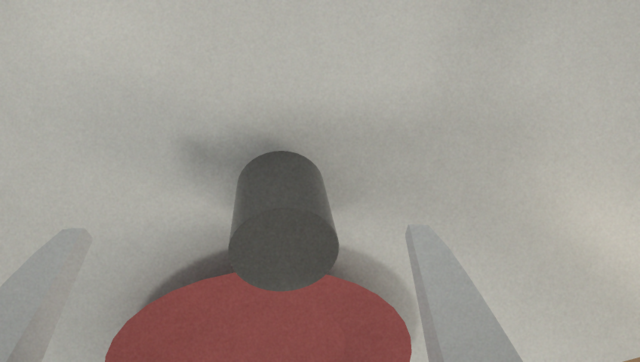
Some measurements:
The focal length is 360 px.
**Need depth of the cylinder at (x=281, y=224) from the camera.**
The estimated depth of the cylinder at (x=281, y=224) from the camera is 13.7 cm.

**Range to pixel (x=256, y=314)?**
Relative to the camera, pixel (x=256, y=314) sits at a depth of 22.7 cm.

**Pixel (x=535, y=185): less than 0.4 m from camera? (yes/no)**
Yes.

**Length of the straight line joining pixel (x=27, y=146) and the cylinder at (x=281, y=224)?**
distance from pixel (x=27, y=146) to the cylinder at (x=281, y=224) is roughly 12.0 cm

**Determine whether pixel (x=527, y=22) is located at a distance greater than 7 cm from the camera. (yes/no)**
Yes.

